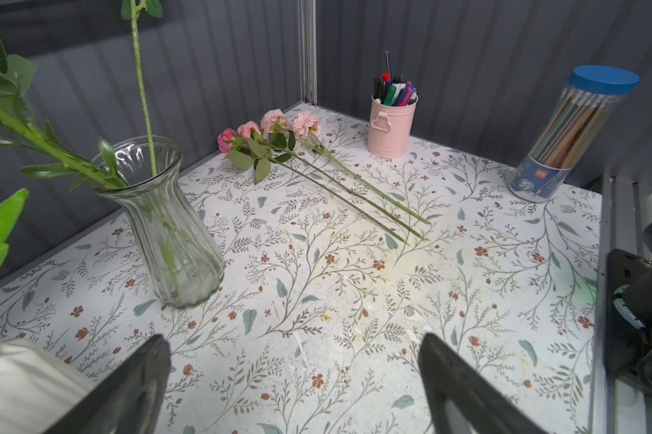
To grasp the white vase, the jaws have to slide left.
The approach-axis offset between the TCP and the white vase is five centimetres.
To bring the jaws onto the white vase vertically in the wrist view, the gripper should travel thirteen centimetres down.
